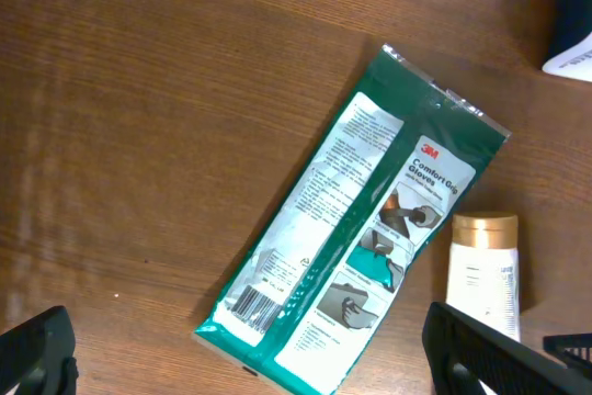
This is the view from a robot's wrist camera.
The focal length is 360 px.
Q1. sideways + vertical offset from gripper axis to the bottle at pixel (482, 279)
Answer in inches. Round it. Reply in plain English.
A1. The alignment correction needed for the bottle at pixel (482, 279) in the gripper frame is 8 in to the right and 5 in down.

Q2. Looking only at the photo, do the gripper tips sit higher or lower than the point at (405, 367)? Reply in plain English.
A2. In the photo, the gripper tips appear higher than the point at (405, 367).

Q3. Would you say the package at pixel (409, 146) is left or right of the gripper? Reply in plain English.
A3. The lateral correction needed for the package at pixel (409, 146) is to the right.

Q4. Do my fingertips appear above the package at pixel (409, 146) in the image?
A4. No.

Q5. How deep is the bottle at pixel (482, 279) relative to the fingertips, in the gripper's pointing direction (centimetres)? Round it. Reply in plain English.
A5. Only counting the approach direction, the bottle at pixel (482, 279) is forward of the fingertip plane by 18 cm.

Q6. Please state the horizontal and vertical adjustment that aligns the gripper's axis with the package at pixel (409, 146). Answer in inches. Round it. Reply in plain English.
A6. The in-plane displacement from the gripper axis to the package at pixel (409, 146) amounts to 6 in to the right and 1 in down.

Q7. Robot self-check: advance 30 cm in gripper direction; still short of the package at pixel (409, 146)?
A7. No.

